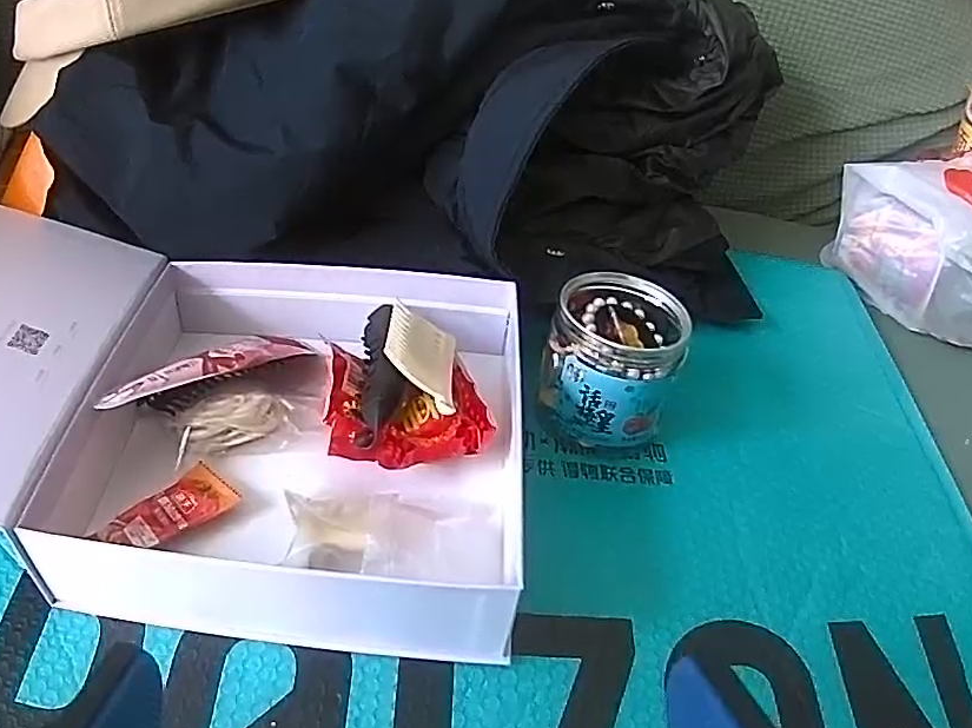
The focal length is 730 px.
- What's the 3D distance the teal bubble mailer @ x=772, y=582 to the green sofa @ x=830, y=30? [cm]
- 59.2 centimetres.
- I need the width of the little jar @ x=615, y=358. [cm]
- 7.2 centimetres.
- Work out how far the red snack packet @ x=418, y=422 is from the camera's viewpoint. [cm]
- 37.8 centimetres.
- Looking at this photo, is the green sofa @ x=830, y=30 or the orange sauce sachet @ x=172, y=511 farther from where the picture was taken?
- The green sofa.
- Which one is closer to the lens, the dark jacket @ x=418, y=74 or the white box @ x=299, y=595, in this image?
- The white box.
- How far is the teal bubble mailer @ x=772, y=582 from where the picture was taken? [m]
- 0.359 metres.
